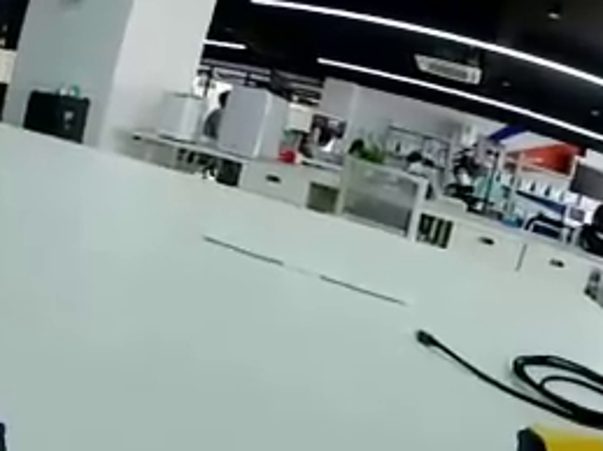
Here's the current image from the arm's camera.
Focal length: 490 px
From the viewpoint of this photo, pixel <77, 370> is 27 cm away.
From the camera's viewpoint, the farther of pixel <462, 412> and pixel <77, 363> is pixel <462, 412>.
Comparing pixel <247, 440> with pixel <394, 240>, the object at greater depth is pixel <394, 240>.
Relative to the camera, pixel <504, 182> sits at a depth of 562 cm.
The depth at pixel <129, 294> is 42 cm.
